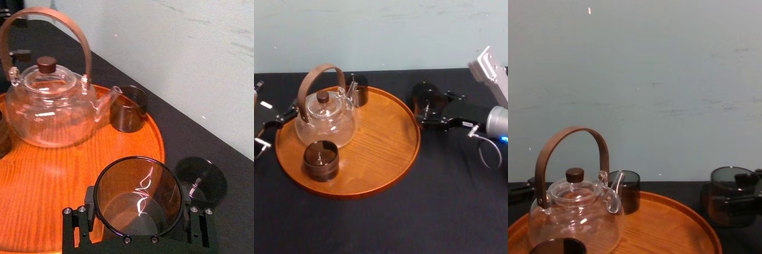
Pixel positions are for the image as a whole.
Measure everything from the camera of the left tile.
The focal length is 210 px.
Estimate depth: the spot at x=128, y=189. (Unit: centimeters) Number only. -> 19.8
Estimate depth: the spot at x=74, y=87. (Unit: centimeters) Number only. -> 31.1
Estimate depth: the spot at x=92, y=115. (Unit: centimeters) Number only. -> 33.4
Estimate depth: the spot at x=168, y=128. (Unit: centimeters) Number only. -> 40.8
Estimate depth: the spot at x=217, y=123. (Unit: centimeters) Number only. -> 41.1
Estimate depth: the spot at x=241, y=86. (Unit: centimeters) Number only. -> 34.8
